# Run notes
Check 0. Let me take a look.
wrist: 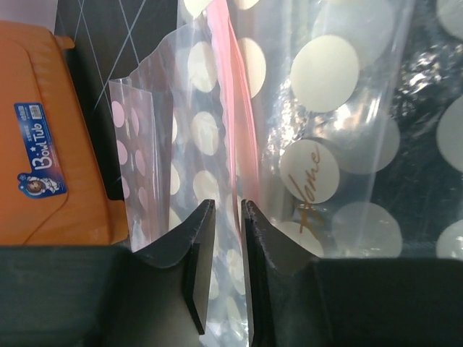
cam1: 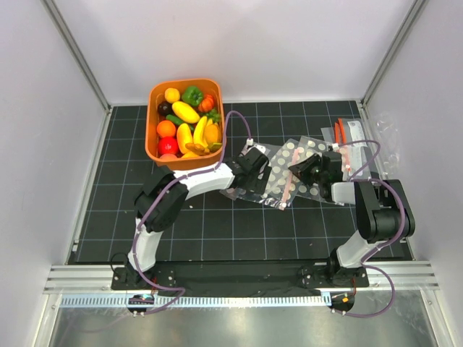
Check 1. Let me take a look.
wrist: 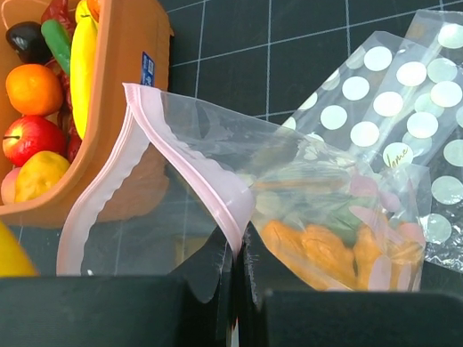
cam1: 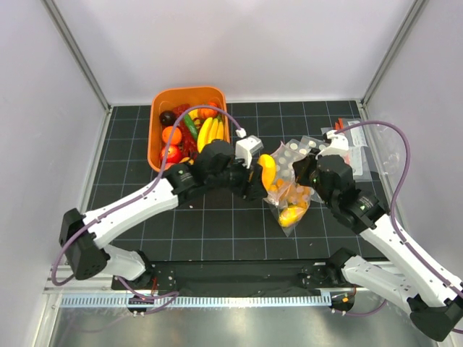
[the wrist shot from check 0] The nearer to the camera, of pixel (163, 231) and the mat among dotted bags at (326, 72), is the mat among dotted bags at (326, 72).
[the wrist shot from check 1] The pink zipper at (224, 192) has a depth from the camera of 0.125 meters.
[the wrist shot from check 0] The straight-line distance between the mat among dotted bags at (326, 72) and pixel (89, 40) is 0.347 meters.
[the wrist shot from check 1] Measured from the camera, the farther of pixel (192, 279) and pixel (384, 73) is pixel (384, 73).
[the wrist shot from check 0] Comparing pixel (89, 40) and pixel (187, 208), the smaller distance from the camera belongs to pixel (187, 208).
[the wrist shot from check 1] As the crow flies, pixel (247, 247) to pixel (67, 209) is 0.319 meters.
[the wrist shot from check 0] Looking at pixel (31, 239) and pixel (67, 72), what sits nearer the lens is pixel (31, 239).
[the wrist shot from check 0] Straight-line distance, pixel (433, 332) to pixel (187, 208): 0.200 meters.
